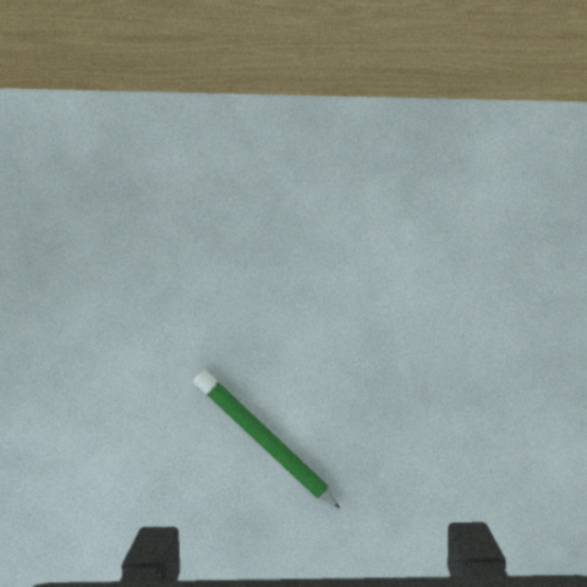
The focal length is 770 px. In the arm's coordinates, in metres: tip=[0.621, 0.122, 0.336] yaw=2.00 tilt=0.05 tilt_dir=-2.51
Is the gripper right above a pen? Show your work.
Pen: pixel (264, 437)
Where the gripper would land: (316, 364)
Offset right in the picture ≈ -0.029 m
Offset up in the picture ≈ -0.039 m
Picture right, in the arm's axes = (cos(yaw), sin(yaw)) = (cos(2.00), sin(2.00)) = (-0.416, 0.909)
Picture up, in the arm's axes = (-sin(yaw), cos(yaw)) = (-0.909, -0.416)
Move = offset right * picture right + offset up * picture up = -0.029 * (-0.416, 0.909) + (-0.039) * (-0.909, -0.416) = (0.048, -0.010) m
New position = tip + move = (0.621, 0.122) + (0.048, -0.010) = (0.669, 0.112) m
Distance to move = sqrt(0.048^2 + (-0.010)^2) = 0.049 m
Lined up (within 0.02 m)? 0.049 >= 0.02, so no
